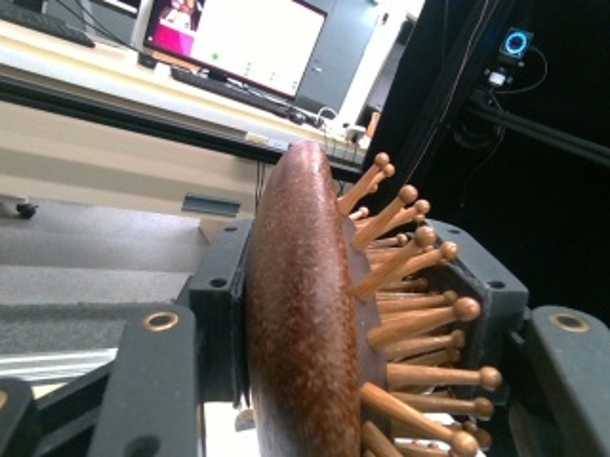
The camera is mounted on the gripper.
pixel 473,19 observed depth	45.4 in
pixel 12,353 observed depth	42.2 in
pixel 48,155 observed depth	44.5 in
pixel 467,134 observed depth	52.9 in
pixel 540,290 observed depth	46.2 in
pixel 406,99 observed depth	49.6 in
